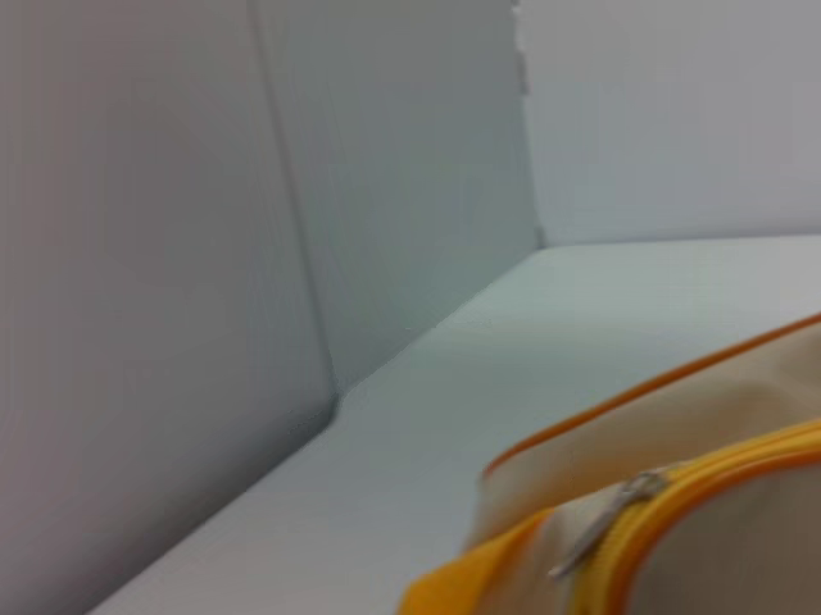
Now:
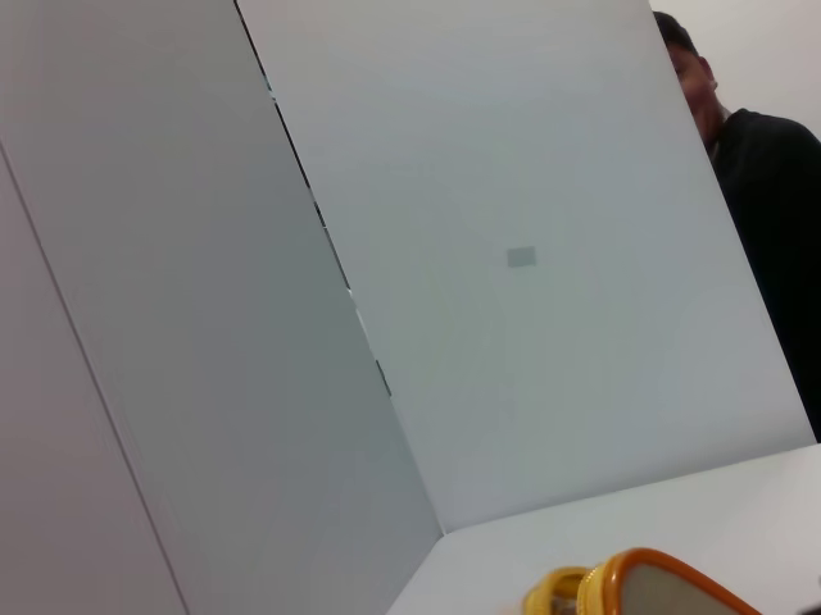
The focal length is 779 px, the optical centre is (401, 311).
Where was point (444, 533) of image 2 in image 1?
[543, 246]
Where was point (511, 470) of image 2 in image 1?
[630, 198]
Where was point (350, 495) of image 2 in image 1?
[464, 179]
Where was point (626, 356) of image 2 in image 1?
[801, 95]
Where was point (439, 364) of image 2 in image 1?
[586, 68]
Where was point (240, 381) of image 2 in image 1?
[381, 21]
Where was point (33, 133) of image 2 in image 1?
out of view
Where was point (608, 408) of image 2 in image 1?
[760, 149]
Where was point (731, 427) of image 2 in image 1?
out of view
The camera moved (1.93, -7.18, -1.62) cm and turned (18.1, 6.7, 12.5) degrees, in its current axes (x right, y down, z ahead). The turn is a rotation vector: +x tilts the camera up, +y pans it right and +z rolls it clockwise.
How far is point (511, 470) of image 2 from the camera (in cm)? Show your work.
Same point in image 1: (630, 198)
Lens distortion: small
Corrected for the turn = (630, 198) rotated by (-18.1, -6.7, -12.5) degrees = (531, 408)
Shift in y = 408 - 470 = -62 px
Pixels from centre = 408 - 311 = 97 px
Depth = (focal length * move down - pixels from centre * move ahead) / shift = (779 * (-7.18) - 97 * (-1.62)) / (-62) = (-5593.22 - (-157.14)) / (-62) = -5436.08 / (-62) = 87.7 cm
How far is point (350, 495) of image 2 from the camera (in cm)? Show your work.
Same point in image 1: (464, 179)
Lens distortion: small
Corrected for the turn = (464, 179) rotated by (-18.1, -6.7, -12.5) degrees = (370, 425)
Shift in y = 425 - 495 = -70 px
Pixels from centre = 425 - 311 = 114 px
Depth = (focal length * move down - pixels from centre * move ahead) / shift = (779 * (-7.18) - 114 * (-1.62)) / (-70) = (-5593.22 - (-184.68)) / (-70) = -5408.54 / (-70) = 77.3 cm
